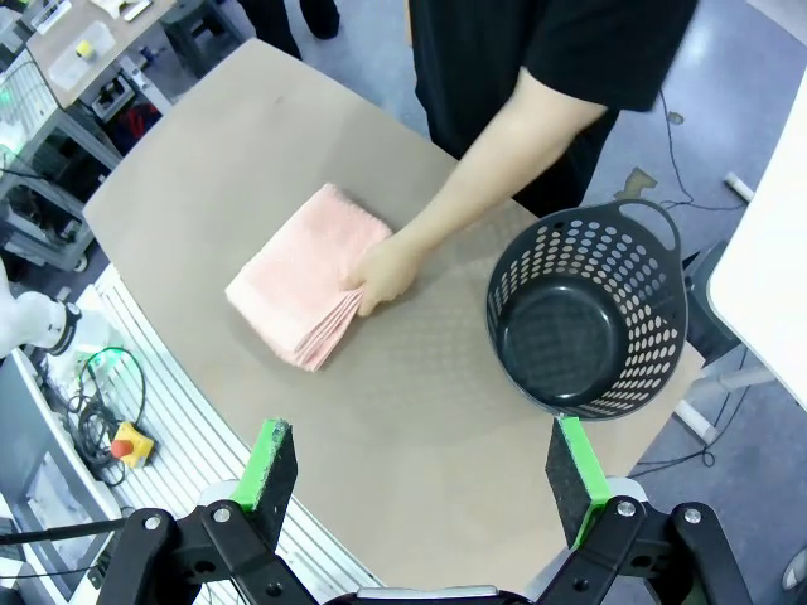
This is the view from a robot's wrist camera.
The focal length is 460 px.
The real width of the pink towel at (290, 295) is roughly 0.256 meters.
